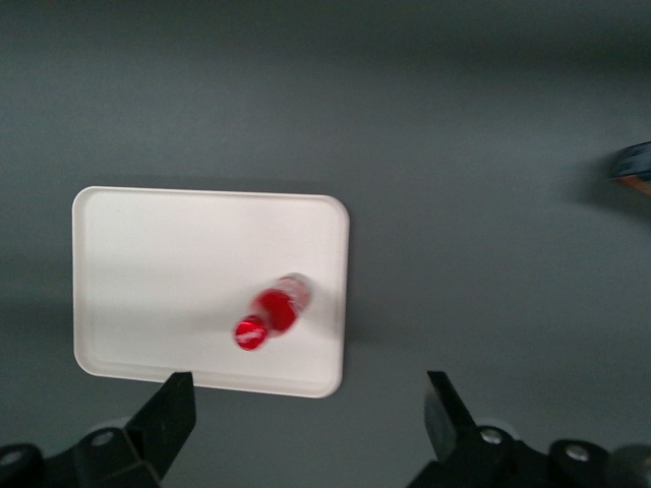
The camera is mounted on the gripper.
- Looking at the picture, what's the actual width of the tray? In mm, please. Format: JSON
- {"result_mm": 264}
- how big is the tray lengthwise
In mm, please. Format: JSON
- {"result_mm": 376}
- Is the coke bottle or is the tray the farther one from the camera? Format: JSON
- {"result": "tray"}
